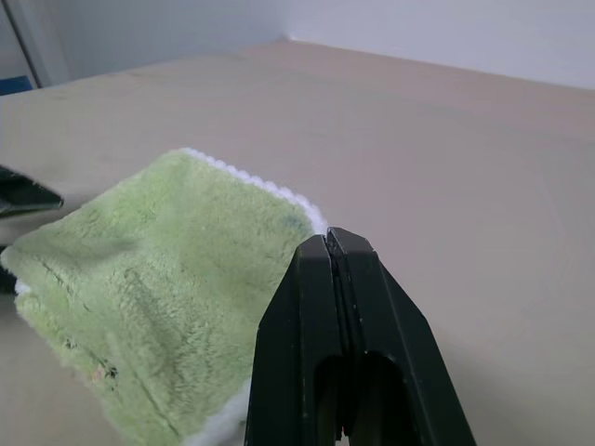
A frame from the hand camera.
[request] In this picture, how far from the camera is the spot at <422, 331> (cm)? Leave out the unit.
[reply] 6.3
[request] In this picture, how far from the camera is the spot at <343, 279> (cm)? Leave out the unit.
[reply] 7.1
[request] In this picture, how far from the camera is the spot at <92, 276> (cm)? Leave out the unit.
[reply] 17.2
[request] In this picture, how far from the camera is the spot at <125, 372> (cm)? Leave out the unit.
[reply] 13.5
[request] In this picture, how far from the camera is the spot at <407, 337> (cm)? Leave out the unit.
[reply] 6.2
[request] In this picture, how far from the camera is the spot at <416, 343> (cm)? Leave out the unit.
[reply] 6.1
